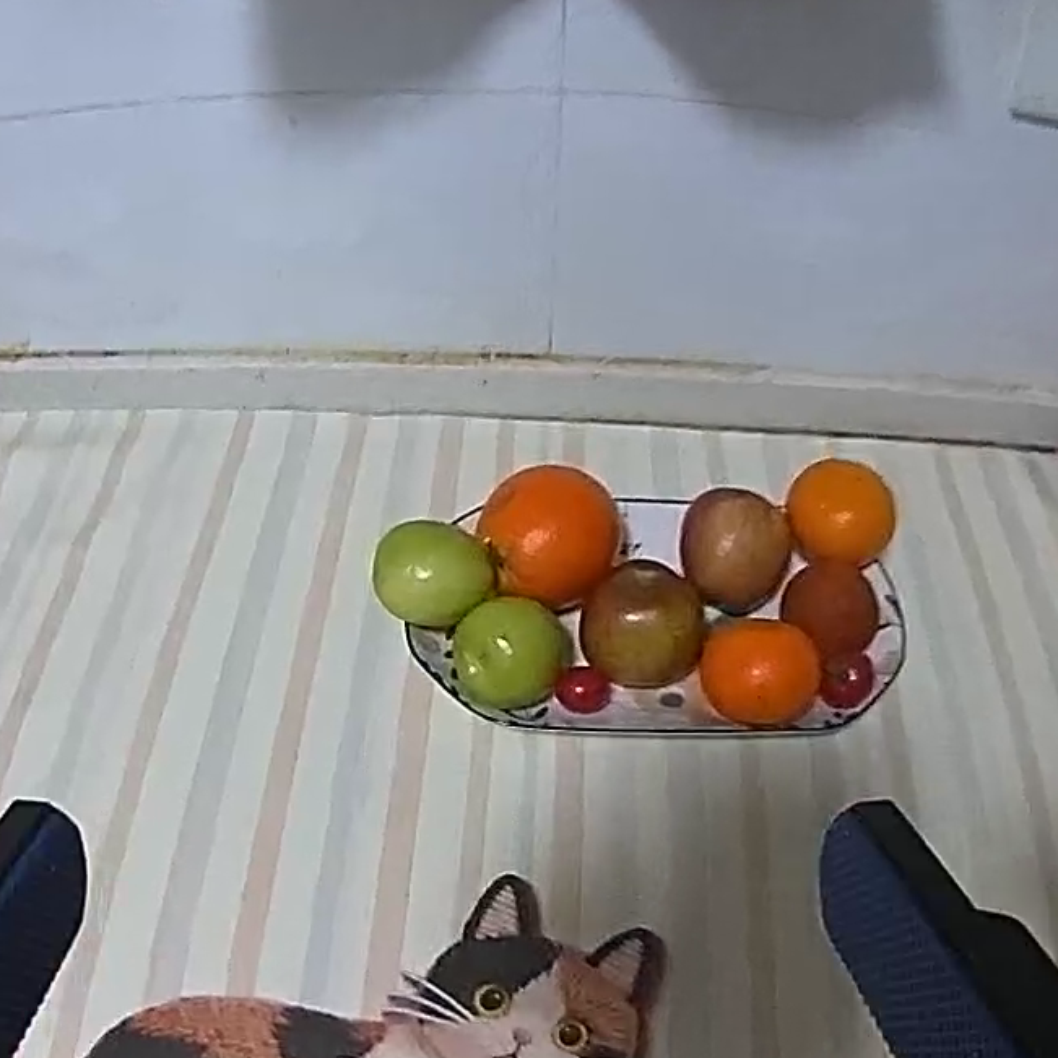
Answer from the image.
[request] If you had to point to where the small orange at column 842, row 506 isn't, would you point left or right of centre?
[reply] left
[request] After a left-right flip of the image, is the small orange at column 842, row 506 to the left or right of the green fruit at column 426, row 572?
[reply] left
